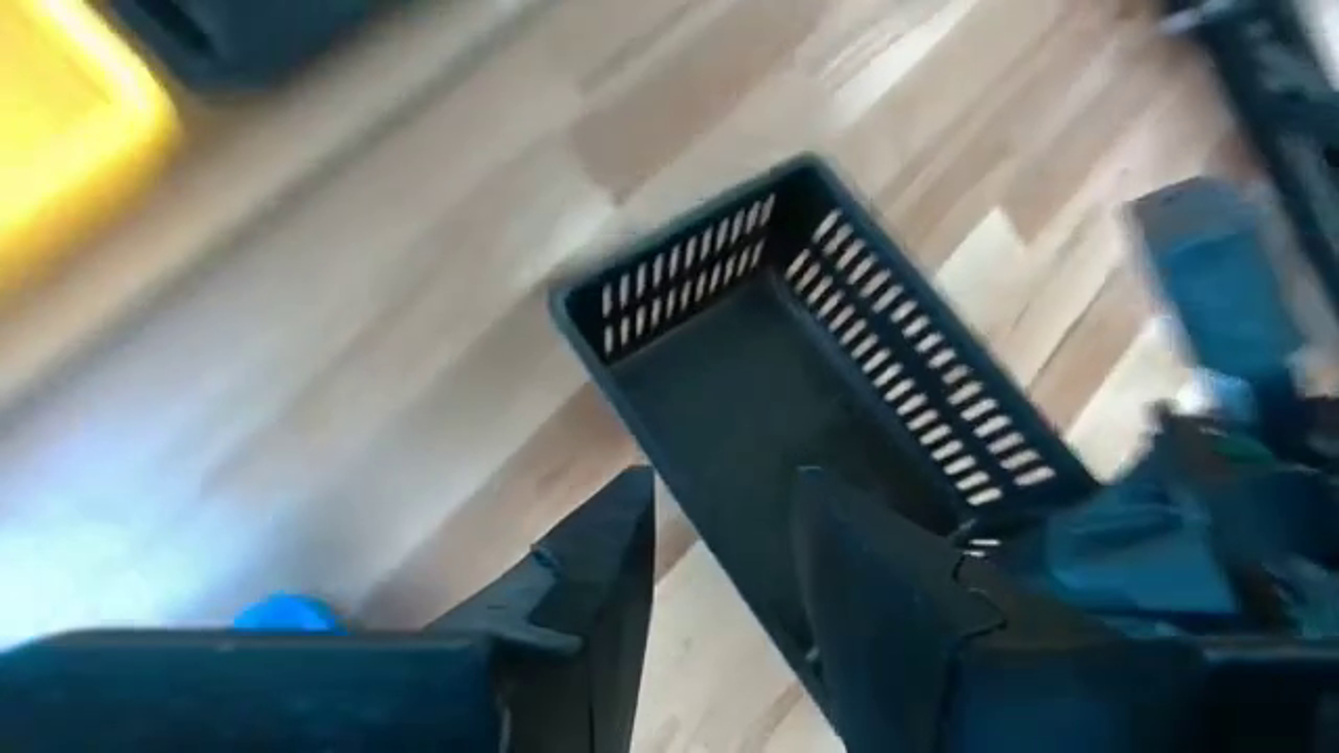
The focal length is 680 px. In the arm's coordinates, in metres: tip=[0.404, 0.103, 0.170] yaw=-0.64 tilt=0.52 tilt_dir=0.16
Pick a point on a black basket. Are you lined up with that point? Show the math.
Black basket: pixel (779, 352)
Going straight down, the gripper lands at: (534, 437)
Offset right in the image ≈ 0.113 m
Offset up in the image ≈ 0.037 m
Image right, in the arm's axes = (cos(yaw), sin(yaw)) = (cos(-0.64), sin(-0.64)) = (0.802, -0.597)
Image up, in the arm's axes = (-sin(yaw), cos(yaw)) = (0.597, 0.802)
Move = offset right · image right + offset up · image up = 0.113 · (0.802, -0.597) + 0.037 · (0.597, 0.802) = (0.113, -0.038) m
New position = tip + move = (0.404, 0.103) + (0.113, -0.038) = (0.517, 0.065) m
Distance to move = √(0.113² + (-0.038)²) = 0.119 m
Lined up (within 0.02 m)? 0.119 ≥ 0.02, so no
